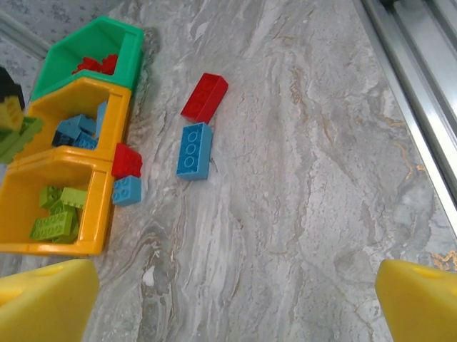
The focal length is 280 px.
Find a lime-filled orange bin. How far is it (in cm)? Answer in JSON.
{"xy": [61, 170], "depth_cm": 37.9}
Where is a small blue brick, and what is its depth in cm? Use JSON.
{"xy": [126, 188], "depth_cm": 36.0}
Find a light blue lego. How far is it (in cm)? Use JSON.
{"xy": [102, 108], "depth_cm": 42.5}
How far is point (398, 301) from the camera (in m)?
0.082
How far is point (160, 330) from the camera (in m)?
0.289
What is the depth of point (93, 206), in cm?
34.9
